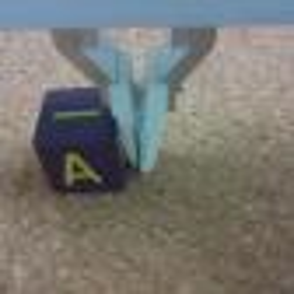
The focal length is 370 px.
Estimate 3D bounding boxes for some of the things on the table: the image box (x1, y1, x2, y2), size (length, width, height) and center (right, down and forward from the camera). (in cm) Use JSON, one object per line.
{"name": "dark purple cube", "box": [35, 88, 126, 192], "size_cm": [3.6, 3.0, 4.1], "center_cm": [-2.8, -0.1, 16.9]}

